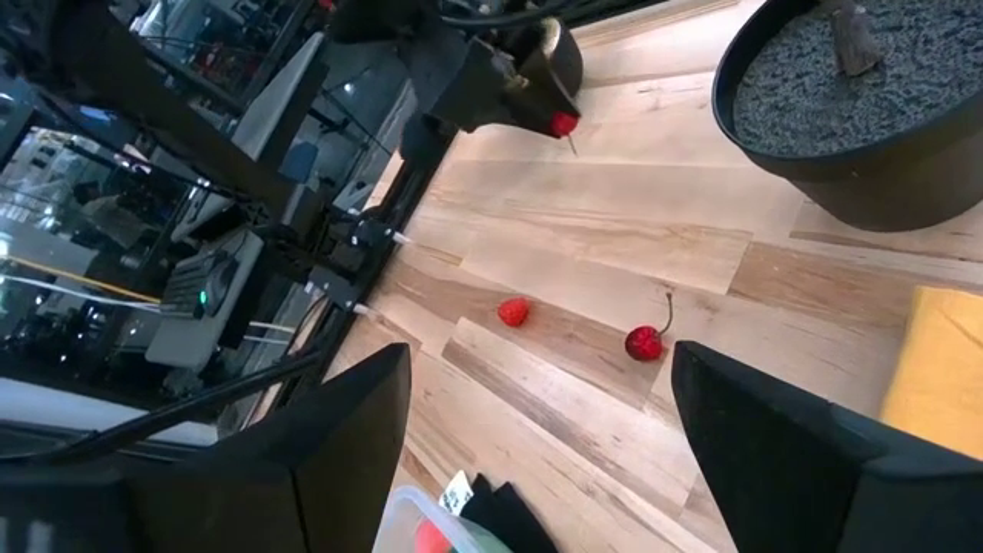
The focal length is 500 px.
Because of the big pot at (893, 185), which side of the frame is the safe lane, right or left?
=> left
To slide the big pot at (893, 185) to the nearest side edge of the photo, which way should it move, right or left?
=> right
